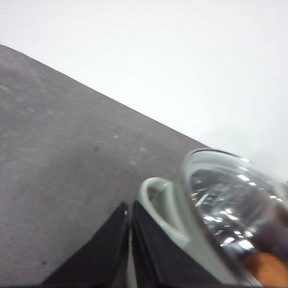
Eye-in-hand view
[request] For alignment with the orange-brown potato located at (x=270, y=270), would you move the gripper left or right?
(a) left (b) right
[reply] b
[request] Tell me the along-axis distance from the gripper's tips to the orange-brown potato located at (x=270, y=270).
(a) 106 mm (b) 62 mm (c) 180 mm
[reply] a
